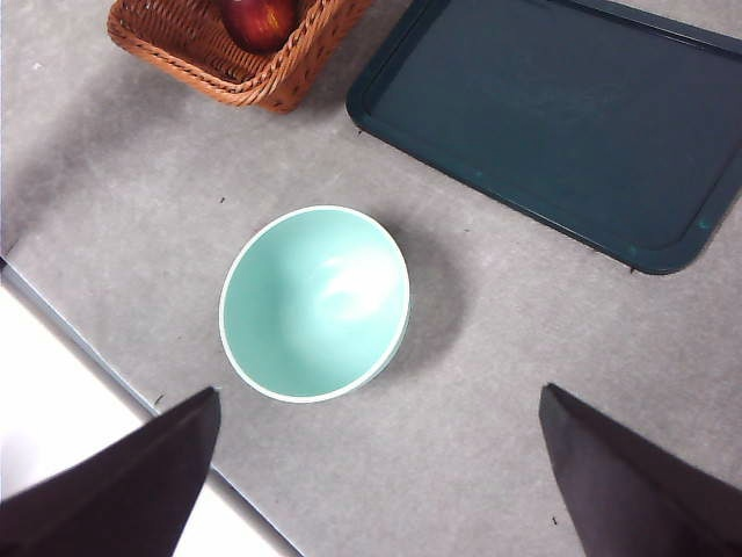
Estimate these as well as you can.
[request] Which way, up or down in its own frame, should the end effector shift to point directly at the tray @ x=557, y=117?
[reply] It's up.
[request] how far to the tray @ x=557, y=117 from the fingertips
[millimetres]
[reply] Something like 296 mm.
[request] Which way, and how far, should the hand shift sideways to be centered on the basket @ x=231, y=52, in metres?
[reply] Approximately 0.129 m to the left.
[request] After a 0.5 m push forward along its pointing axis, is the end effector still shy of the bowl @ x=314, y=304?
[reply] No
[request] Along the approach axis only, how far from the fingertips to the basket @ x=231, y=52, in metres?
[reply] Approximately 0.390 m.
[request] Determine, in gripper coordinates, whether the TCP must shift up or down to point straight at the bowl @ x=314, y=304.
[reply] Shift down.
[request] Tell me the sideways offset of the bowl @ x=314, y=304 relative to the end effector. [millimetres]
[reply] 46 mm to the left or so.
